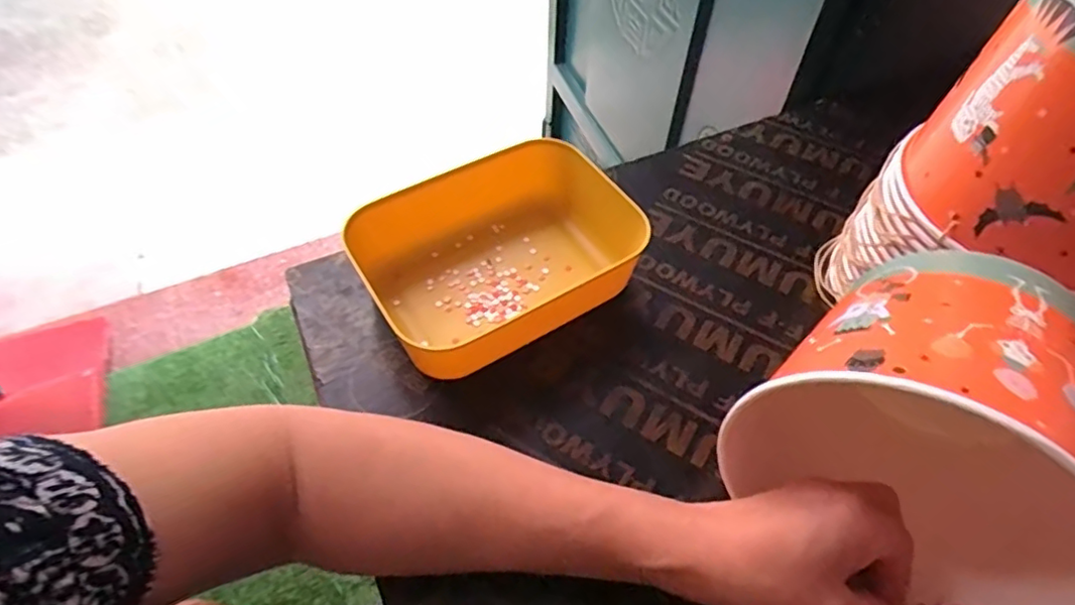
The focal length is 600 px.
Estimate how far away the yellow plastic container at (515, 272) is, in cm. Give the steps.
Opposite edges: (381, 315), (621, 188)
Physical span ≈ 19.5 cm
Span in the image = √((621 − 381)² + (315 − 188)²) = 272 px
Distance = focal length × physical span / span in the image = 600 × 19.5 / 272 = 43.0 cm
